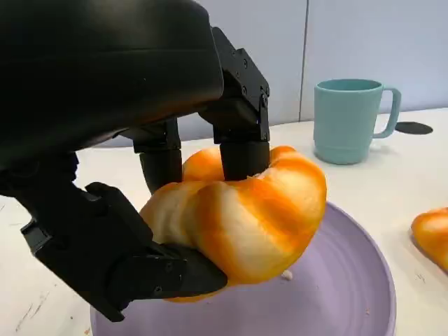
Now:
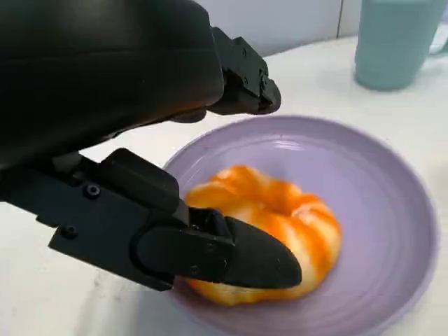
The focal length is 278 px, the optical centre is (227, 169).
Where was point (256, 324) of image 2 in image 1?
out of view
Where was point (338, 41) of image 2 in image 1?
[300, 124]
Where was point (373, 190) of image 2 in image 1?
[335, 251]
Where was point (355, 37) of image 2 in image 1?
[315, 122]
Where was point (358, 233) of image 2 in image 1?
[323, 293]
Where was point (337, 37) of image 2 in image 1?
[299, 121]
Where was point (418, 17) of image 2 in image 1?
[359, 106]
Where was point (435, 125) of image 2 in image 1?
[386, 194]
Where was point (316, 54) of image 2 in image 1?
[281, 134]
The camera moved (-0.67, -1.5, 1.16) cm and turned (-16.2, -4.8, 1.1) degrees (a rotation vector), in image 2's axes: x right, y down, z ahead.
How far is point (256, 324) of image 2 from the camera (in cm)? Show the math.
In image 1: out of view, so can't triangulate
Depth by eye ≈ 15.9 cm
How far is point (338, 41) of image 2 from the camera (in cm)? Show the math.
In image 1: (300, 124)
Lens distortion: small
Without the rotation = (300, 124) rotated by (16.2, 4.8, -1.1) degrees = (332, 32)
Disparity in y = 32 − 41 = -9 px, too small to triangulate
Depth by eye ≈ 44.9 cm
